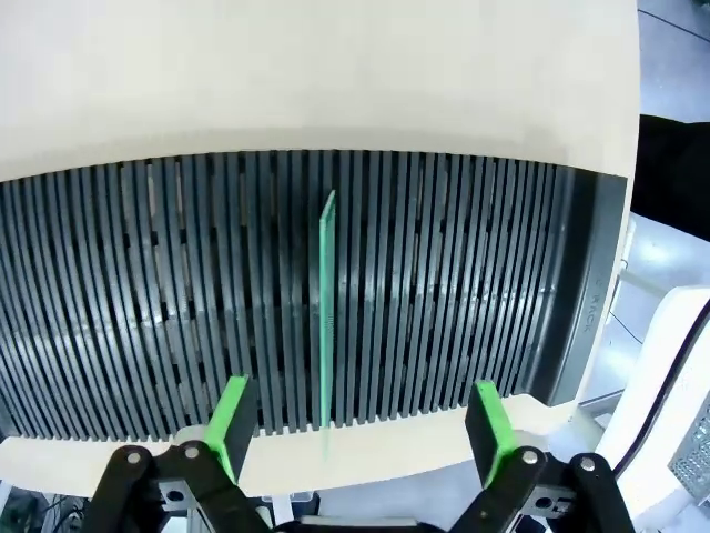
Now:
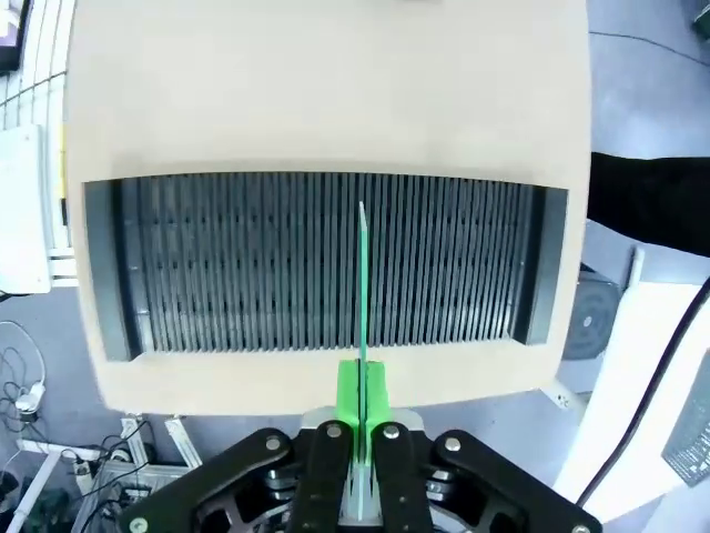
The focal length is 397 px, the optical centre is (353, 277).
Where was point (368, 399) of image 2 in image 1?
moved
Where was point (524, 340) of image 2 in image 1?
[545, 397]
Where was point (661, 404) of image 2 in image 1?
[678, 416]
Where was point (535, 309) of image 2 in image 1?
[567, 353]
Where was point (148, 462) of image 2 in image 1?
hidden
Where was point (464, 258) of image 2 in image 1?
[466, 282]
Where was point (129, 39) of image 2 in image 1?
out of view
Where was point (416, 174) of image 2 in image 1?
[387, 148]
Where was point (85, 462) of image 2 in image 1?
hidden
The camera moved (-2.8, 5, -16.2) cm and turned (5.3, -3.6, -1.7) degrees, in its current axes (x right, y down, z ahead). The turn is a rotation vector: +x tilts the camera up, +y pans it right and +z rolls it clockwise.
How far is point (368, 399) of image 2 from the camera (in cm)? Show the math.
Same point in image 1: it moved, so can't triangulate
Estimated depth ≈ 13.9 cm
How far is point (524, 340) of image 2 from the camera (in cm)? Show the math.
Same point in image 1: (545, 397)
Lens distortion: too large to triangulate
Estimated depth ≈ 42.1 cm
